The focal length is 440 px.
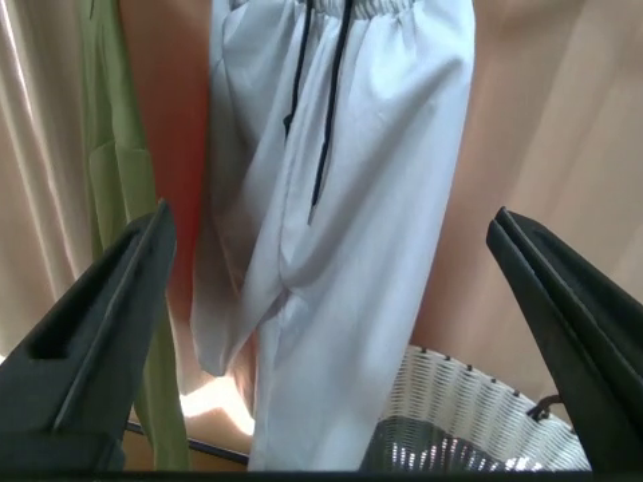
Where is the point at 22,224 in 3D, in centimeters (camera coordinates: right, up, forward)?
(-54.3, 3.0, 76.0)

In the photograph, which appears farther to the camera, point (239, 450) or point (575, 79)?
point (239, 450)

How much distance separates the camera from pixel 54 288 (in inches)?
34.39

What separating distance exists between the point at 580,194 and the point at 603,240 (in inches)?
4.35

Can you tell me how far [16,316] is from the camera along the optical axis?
94.9cm

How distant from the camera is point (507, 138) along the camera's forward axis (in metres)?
0.623

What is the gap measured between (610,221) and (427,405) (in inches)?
16.52

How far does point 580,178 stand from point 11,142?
2.878ft

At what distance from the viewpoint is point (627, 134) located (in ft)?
2.001

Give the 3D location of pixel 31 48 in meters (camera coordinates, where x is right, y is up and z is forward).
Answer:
(-0.400, 0.266, 0.577)

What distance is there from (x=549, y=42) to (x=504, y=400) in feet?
1.679

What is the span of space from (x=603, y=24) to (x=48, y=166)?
0.812m

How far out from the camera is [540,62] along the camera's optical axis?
1.835ft

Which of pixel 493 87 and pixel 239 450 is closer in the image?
pixel 493 87

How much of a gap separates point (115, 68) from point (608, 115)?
61.4 cm

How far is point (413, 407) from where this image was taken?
76.9 centimetres

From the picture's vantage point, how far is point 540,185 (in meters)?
0.667

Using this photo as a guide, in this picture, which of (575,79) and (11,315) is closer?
(575,79)

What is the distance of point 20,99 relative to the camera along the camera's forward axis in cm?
62.0

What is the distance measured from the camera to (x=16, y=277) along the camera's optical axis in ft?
2.830

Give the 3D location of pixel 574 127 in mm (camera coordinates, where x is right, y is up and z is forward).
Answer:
(347, 156, 610)
